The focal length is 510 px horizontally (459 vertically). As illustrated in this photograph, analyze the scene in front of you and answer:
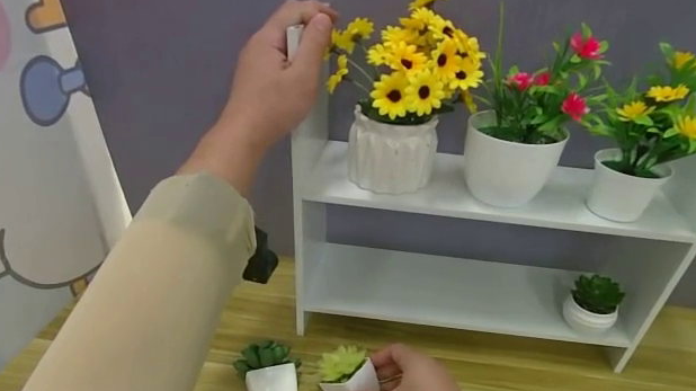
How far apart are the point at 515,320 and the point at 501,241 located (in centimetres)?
13.4

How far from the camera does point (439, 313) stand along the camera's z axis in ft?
1.995

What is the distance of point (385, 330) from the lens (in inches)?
25.63

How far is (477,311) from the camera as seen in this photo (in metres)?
0.612

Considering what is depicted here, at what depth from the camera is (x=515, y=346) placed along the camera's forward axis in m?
0.627

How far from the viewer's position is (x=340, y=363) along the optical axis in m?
0.505

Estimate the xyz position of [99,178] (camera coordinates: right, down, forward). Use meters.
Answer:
(-0.322, -0.021, 0.698)

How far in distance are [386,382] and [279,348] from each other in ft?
0.408

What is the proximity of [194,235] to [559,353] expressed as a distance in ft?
1.659

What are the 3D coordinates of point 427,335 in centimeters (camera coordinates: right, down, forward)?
(10.3, 20.3, 64.1)

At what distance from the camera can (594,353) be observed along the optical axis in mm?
617

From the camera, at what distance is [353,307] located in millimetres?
618

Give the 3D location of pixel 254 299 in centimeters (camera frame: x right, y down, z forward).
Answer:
(-13.2, 16.2, 71.2)

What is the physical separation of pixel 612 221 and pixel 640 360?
0.247 metres

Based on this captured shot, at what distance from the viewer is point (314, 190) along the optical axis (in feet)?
1.725

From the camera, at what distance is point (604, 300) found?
56.4 centimetres

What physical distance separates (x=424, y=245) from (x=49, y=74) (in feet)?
1.610
